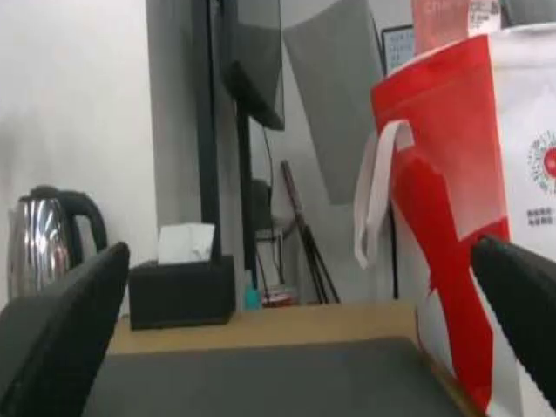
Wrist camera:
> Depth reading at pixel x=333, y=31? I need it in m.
about 1.752 m
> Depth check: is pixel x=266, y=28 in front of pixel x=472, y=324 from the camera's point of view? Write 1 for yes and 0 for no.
0
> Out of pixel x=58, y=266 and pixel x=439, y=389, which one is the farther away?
pixel x=58, y=266
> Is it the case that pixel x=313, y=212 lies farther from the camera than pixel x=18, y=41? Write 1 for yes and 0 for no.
1
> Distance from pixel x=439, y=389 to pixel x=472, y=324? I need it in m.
about 0.123 m
